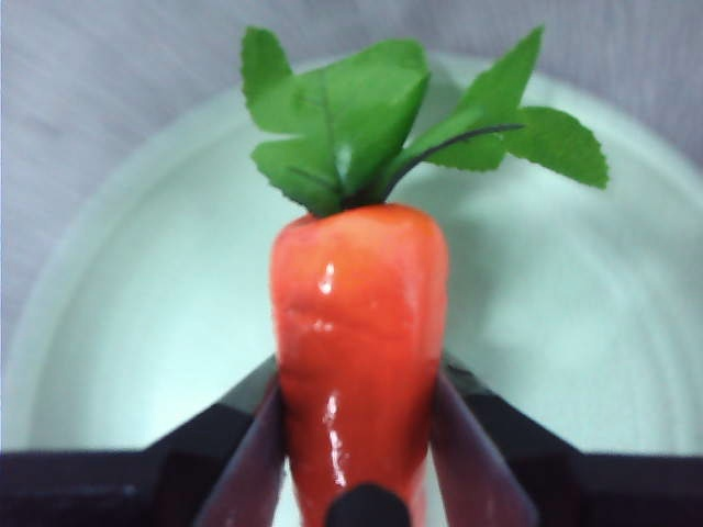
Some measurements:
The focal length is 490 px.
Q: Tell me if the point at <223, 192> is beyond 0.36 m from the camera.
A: No
